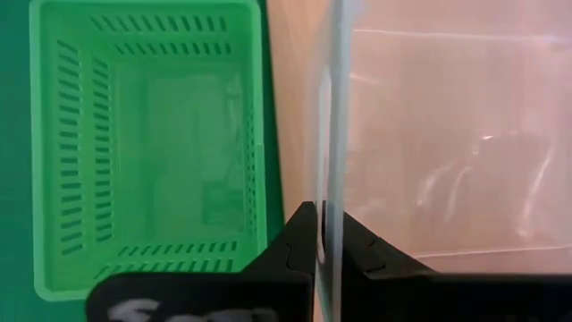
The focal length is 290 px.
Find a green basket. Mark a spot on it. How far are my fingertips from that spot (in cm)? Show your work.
Where the fingertips would meet: at (315, 212), depth ≈ 10.9 cm
Green basket: at (149, 198), depth ≈ 19.7 cm
Ahead = object depth − fingertip depth = 19.7 − 10.9 = 8.8 cm
Right of the fingertips ≈ -10.5 cm
Down from the fingertips ≈ 0.5 cm
Distance = √(ahead² + right² + down²) = √(8.8² + (-10.5)² + 0.5²) = 13.7 cm
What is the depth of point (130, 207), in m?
0.195
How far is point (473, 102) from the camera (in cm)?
19.9
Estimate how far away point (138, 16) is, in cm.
15.5
